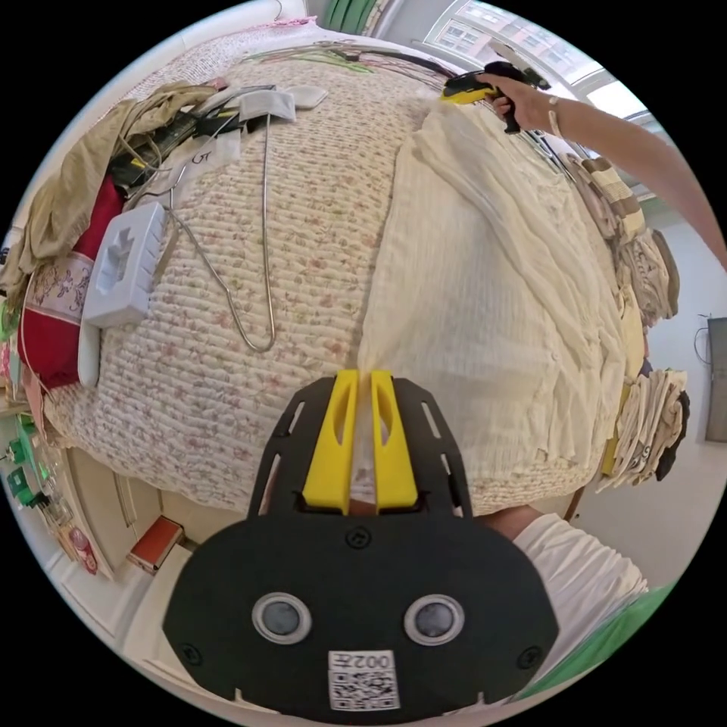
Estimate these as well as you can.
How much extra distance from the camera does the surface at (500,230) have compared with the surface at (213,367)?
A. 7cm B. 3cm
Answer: A. 7cm
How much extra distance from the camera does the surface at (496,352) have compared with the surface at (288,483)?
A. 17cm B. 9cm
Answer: A. 17cm
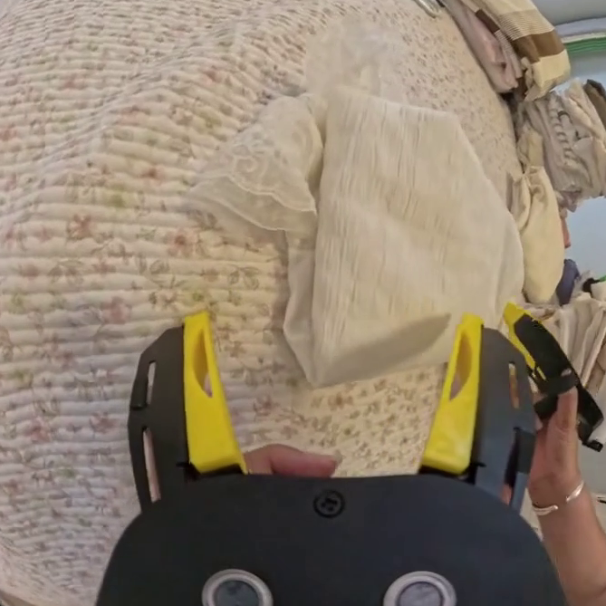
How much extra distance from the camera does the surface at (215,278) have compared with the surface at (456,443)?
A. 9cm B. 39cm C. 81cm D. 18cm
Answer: A. 9cm
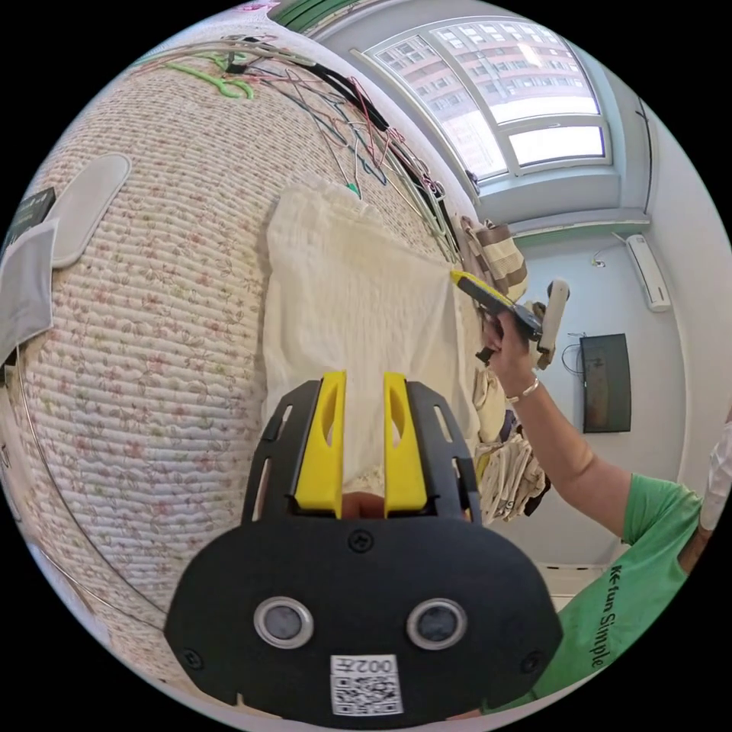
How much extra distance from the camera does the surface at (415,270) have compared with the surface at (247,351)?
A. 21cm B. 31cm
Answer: A. 21cm
